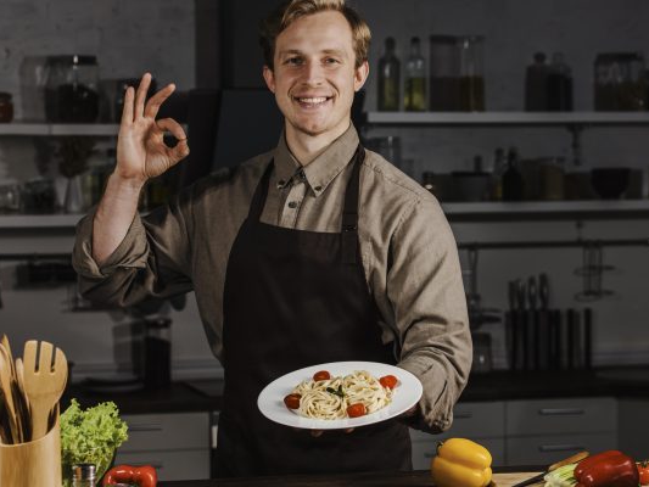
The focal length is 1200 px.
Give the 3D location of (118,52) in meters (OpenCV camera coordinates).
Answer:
(-0.88, -0.82, 5.15)

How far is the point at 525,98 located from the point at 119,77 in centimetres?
182

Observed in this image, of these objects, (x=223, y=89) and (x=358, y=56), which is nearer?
(x=358, y=56)

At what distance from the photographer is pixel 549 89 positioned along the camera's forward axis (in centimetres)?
529

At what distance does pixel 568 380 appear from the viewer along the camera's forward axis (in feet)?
16.1

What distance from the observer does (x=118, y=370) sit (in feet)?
17.0

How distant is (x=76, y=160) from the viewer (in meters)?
4.92

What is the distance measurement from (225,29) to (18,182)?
1113 mm

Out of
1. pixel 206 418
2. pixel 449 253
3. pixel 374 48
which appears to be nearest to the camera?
pixel 449 253

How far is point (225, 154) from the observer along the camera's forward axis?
14.7 feet

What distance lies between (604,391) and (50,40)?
2722 millimetres

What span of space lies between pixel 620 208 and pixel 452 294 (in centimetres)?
289

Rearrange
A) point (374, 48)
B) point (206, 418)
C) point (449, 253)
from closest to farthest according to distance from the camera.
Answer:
point (449, 253) → point (206, 418) → point (374, 48)

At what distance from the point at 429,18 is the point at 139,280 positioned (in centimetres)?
303

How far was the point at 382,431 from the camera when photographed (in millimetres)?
2626

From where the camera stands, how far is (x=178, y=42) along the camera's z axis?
521 cm

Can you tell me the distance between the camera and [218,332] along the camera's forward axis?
2752 mm

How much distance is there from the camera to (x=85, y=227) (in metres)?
2.55

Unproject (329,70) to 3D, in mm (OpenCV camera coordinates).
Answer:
(10, -375, 2596)

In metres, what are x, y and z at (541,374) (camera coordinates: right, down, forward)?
(0.92, 0.56, 5.11)

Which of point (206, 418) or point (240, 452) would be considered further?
point (206, 418)

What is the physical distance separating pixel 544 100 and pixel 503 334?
1.07m
